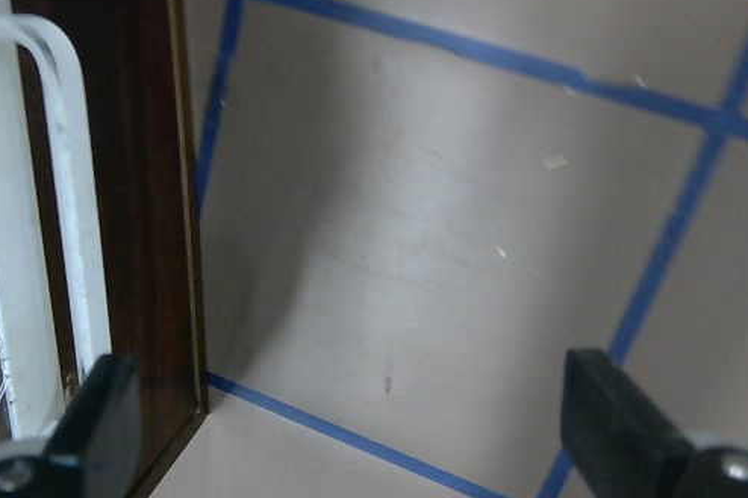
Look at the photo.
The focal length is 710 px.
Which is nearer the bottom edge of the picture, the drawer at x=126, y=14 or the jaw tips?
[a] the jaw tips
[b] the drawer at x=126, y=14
[a]
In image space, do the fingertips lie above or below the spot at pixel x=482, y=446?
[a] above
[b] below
[a]
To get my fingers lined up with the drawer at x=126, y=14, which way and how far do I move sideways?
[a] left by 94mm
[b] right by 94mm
[a]
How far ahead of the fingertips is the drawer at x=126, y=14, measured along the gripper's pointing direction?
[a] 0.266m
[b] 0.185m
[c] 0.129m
[b]
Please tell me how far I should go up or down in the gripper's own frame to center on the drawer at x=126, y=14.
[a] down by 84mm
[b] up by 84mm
[b]
